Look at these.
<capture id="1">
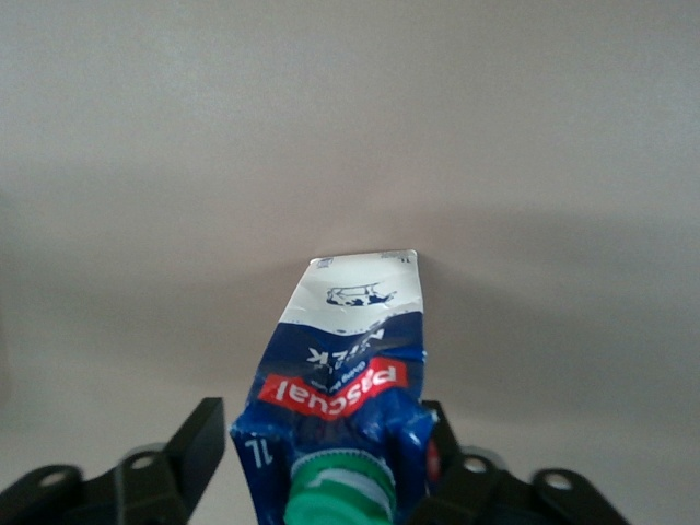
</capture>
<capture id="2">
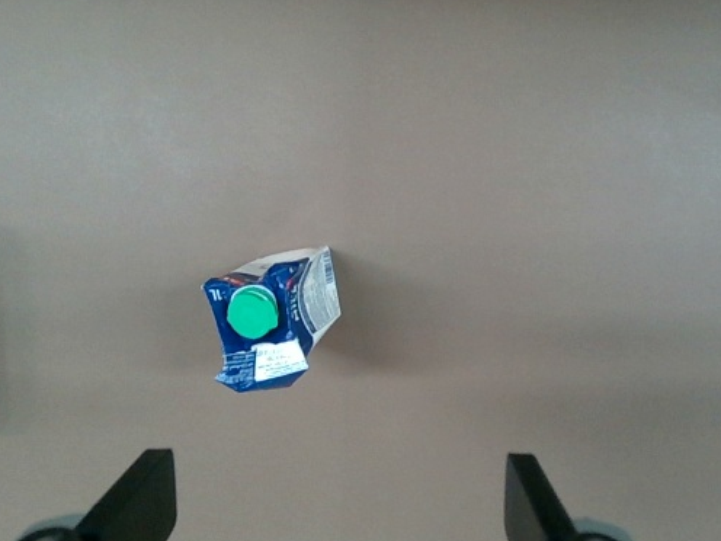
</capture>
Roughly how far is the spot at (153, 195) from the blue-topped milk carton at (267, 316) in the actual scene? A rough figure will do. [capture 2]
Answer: 27 cm
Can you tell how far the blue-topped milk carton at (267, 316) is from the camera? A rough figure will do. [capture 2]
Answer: 36 cm
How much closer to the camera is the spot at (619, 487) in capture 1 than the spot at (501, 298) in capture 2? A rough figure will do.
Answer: 23 cm
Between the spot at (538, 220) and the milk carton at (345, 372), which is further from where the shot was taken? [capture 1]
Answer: the spot at (538, 220)
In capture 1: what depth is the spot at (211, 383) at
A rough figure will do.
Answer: 33 cm
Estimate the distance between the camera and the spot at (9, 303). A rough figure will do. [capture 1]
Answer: 33 cm
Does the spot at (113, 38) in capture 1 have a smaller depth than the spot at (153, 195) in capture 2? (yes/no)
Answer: yes
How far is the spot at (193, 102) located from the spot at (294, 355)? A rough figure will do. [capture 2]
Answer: 31 cm
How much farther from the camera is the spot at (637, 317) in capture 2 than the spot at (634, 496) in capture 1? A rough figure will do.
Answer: 22 cm
